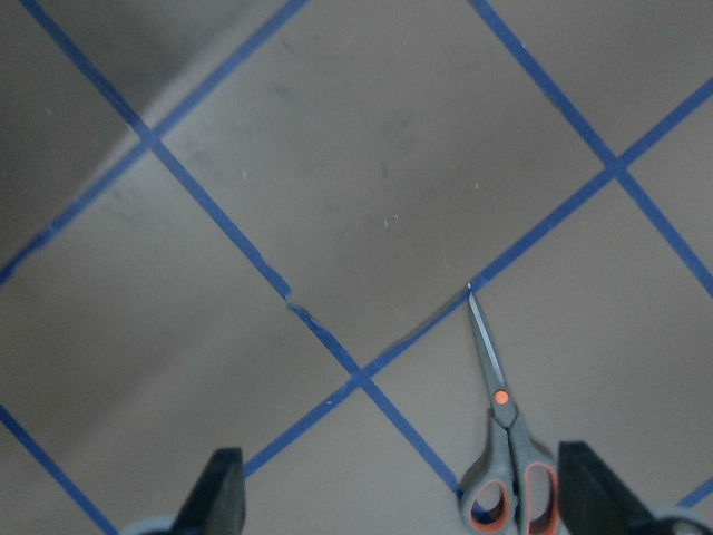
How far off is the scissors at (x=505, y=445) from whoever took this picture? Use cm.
Maybe 39 centimetres.
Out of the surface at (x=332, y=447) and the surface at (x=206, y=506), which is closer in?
Pretty sure it's the surface at (x=206, y=506).
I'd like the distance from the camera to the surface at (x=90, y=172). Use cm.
The surface at (x=90, y=172) sits about 38 centimetres away.
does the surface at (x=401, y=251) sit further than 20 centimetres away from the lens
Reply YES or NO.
YES
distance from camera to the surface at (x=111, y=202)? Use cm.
I'd estimate 38 centimetres.
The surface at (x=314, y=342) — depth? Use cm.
Roughly 39 centimetres.
